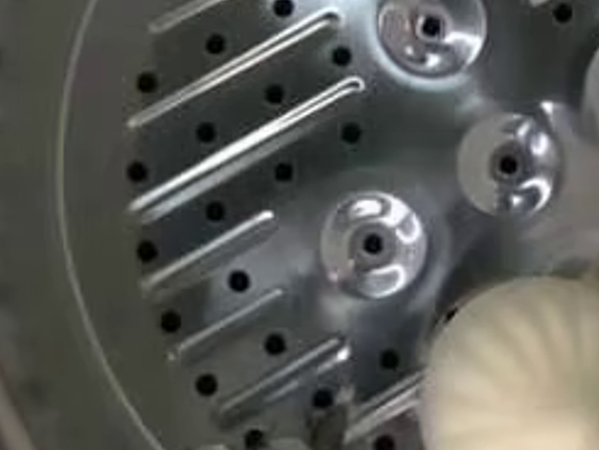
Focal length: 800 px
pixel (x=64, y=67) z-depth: 10.4 inches.
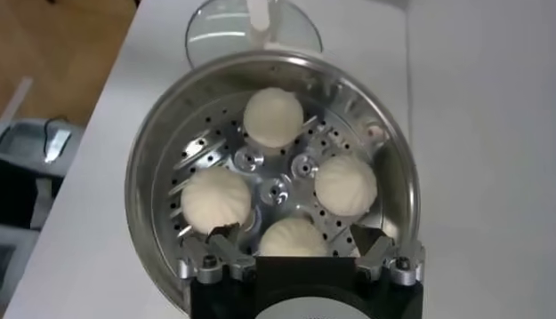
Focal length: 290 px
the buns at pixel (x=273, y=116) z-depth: 13.6 inches.
